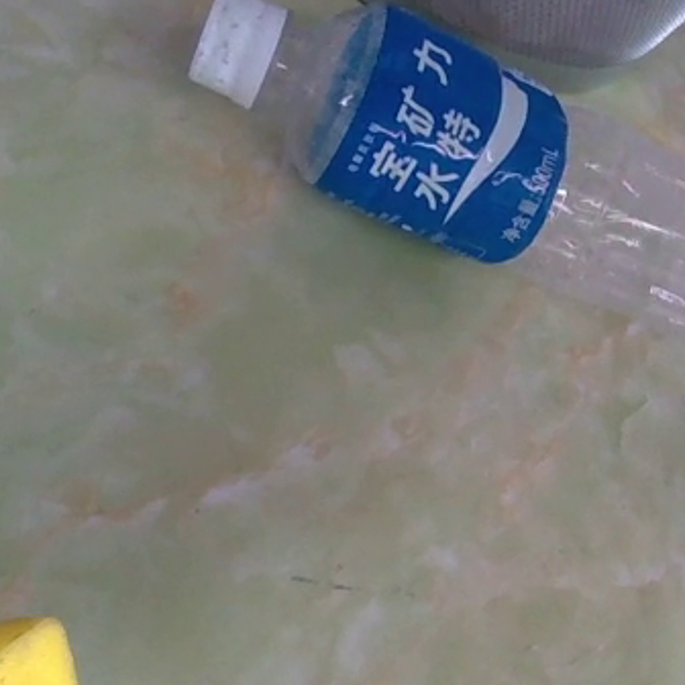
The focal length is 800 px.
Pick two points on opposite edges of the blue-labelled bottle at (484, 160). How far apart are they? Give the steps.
Real size ~ 5.9 cm
Edges: (442, 244), (527, 79)
Size in pixels = sqrt((527 - 442)**2 + (244 - 79)**2) = 186 px
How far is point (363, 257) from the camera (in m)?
0.27
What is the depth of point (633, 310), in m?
0.28
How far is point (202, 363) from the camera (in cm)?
23.2
